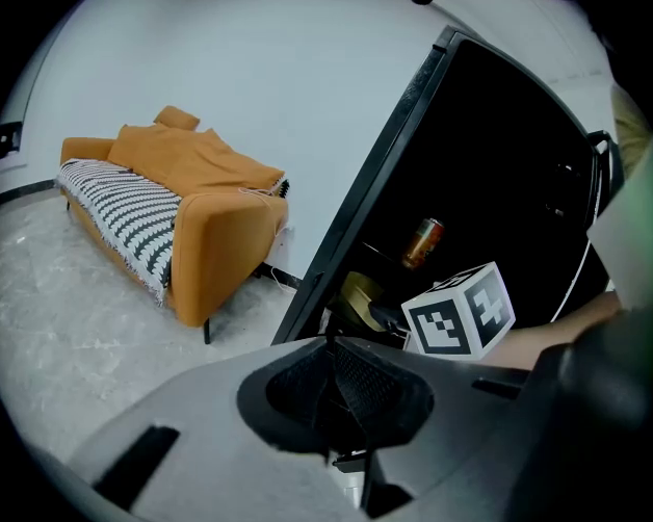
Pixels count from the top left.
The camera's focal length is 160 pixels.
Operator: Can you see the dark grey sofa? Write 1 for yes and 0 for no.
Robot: 0
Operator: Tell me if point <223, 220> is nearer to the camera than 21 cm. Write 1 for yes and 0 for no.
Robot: 0
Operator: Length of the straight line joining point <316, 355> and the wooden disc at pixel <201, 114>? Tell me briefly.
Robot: I can't find the wooden disc in this picture.
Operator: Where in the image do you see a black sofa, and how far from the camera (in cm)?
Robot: The camera can't see the black sofa from here.
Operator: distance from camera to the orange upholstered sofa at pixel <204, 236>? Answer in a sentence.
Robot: The distance between the camera and the orange upholstered sofa at pixel <204, 236> comes out to 28.0 cm.
